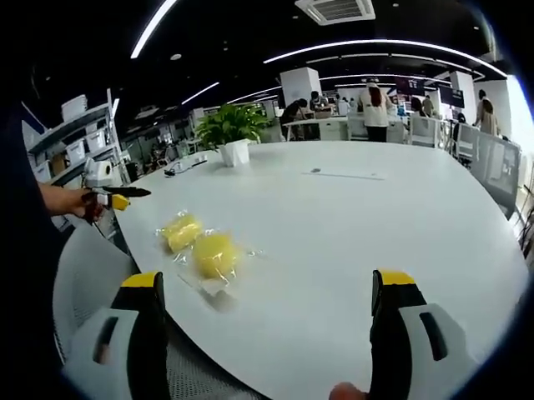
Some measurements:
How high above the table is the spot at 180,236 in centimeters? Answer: 2.8 cm.
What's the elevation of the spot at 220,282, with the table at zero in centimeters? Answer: 0.0 cm.
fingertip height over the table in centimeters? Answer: 10.7 cm.
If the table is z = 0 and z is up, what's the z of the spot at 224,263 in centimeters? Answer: 3.6 cm.
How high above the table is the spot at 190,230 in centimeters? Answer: 2.9 cm.
